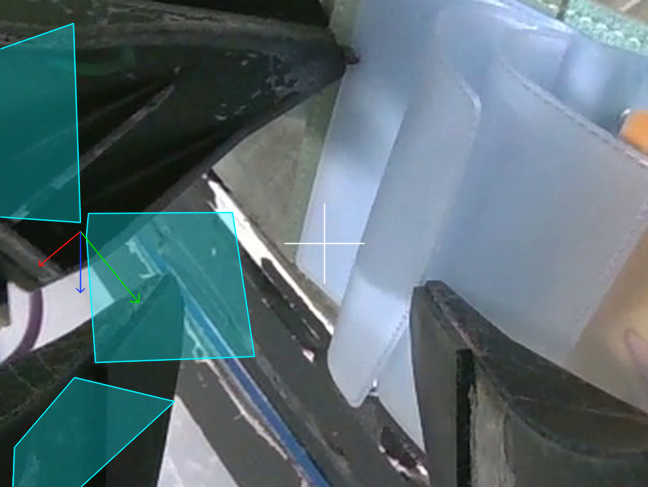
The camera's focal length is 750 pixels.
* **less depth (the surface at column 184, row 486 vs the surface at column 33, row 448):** surface at column 33, row 448
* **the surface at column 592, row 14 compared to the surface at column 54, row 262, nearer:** surface at column 592, row 14
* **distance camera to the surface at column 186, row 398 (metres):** 0.315
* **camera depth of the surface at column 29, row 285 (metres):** 0.160
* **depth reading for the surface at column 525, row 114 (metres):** 0.130
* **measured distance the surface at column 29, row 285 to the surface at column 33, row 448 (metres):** 0.094
